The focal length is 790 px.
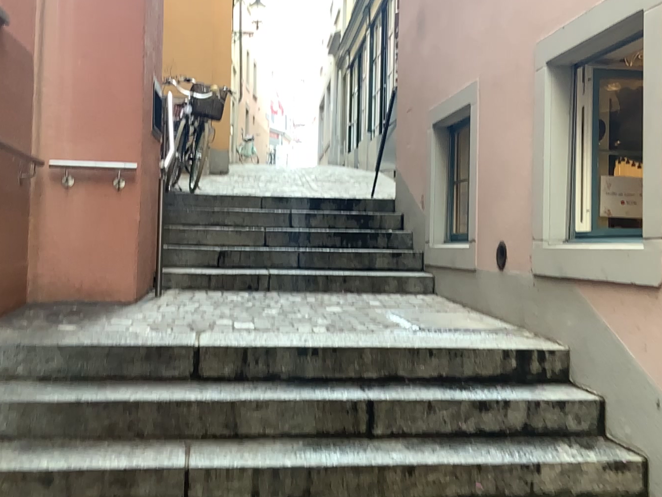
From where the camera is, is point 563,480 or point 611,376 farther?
point 611,376

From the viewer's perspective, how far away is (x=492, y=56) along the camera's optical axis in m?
4.81

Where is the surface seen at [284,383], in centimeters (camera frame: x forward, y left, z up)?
(357, 21, -60)

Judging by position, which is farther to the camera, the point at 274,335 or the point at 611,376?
the point at 274,335

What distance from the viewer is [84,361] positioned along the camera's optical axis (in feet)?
11.4

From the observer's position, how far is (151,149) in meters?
4.92

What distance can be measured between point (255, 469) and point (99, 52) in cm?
294

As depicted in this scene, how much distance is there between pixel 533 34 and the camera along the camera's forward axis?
4.19 m

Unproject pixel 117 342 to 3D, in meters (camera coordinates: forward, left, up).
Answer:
(3.60, 0.97, -0.43)

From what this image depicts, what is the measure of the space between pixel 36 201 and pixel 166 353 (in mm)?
1666

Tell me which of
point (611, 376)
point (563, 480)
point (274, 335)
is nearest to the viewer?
point (563, 480)

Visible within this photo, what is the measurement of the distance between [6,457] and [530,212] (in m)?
2.81

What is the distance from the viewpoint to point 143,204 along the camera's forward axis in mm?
4894

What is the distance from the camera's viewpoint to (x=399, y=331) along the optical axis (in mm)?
4050

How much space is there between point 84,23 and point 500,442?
133 inches

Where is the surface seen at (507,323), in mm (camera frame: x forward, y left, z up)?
(4326, -949, -404)

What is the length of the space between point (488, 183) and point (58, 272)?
2669 mm

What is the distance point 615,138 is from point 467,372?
146 centimetres

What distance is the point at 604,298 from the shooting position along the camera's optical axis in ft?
11.3

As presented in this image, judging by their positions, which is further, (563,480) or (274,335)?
(274,335)

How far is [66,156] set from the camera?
470cm

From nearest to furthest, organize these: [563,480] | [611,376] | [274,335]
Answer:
[563,480] → [611,376] → [274,335]

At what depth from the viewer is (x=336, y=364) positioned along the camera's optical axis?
366 centimetres
